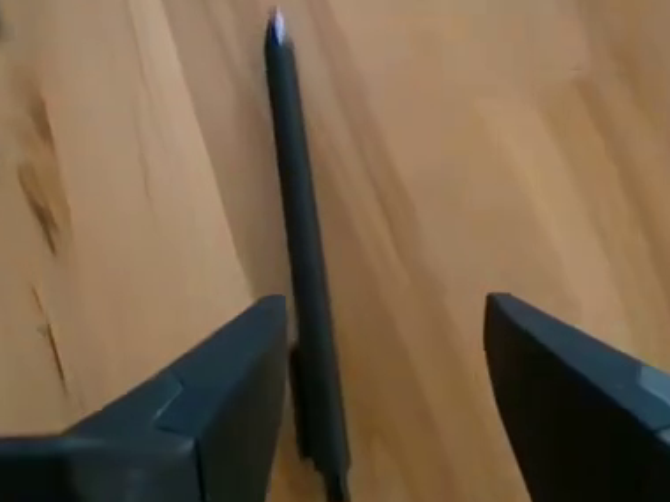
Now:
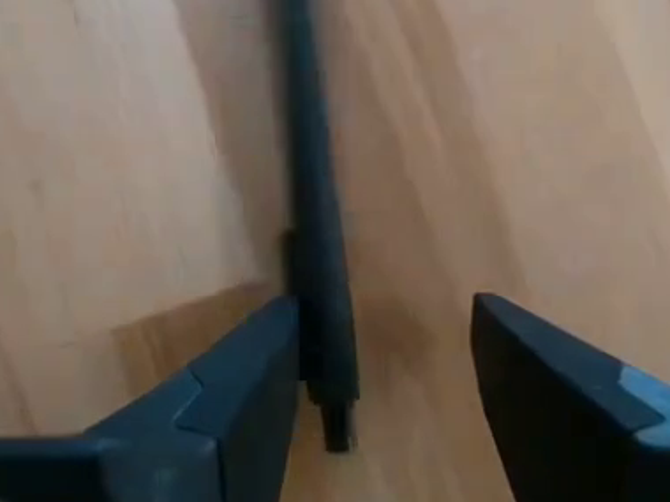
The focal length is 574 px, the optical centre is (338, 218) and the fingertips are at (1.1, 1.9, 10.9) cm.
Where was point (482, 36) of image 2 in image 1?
[432, 193]
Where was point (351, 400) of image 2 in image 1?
[345, 468]
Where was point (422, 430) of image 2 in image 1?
[398, 499]
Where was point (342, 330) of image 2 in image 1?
[333, 405]
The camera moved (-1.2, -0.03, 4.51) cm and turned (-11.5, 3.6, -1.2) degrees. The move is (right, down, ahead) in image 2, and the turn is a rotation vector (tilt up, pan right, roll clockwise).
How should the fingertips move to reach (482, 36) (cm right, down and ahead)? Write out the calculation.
In image 1: (432, 193)
Lens distortion: small
Without the rotation = (432, 193) rotated by (11.5, -3.6, 1.2) degrees = (399, 77)
Parallax in x = 399 - 482 = -83 px
Pixels from centre = 399 - 338 = 61 px
Depth = (focal length × move right - pixels from centre × move ahead) / parallax = (574 × (-1.2) - 61 × 4.51) / (-83) = (-688.8 - 275.11) / (-83) = -963.91 / (-83) = 11.6 cm
Right of the camera = (x - centre x) × depth / focal length = (482 - 338) × 11.6 / 574 = 2.9 cm
Down from the camera = (y - centre y) × depth / focal length = (36 - 218) × 11.6 / 574 = -3.7 cm
From the fingertips = (right, down, depth) - fingertips = (2.9, -3.7, 11.6) - (1.1, 1.9, 10.9) = (1.8, -5.6, 0.7) cm
Between the fingers? no
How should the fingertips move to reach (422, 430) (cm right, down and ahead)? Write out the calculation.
In image 1: (398, 499)
Lens distortion: small
Without the rotation = (398, 499) rotated by (11.5, -3.6, 1.2) degrees = (354, 367)
Parallax in x = 354 - 422 = -68 px
Pixels from centre = 354 - 338 = 16 px
Depth = (focal length × move right - pixels from centre × move ahead) / parallax = (574 × (-1.2) - 16 × 4.51) / (-68) = (-688.8 - 72.16) / (-68) = -760.96 / (-68) = 11.2 cm
Right of the camera = (x - centre x) × depth / focal length = (422 - 338) × 11.2 / 574 = 1.6 cm
Down from the camera = (y - centre y) × depth / focal length = (430 - 218) × 11.2 / 574 = 4.1 cm
From the fingertips = (right, down, depth) - fingertips = (1.6, 4.1, 11.2) - (1.1, 1.9, 10.9) = (0.5, 2.2, 0.3) cm
Between the fingers? no
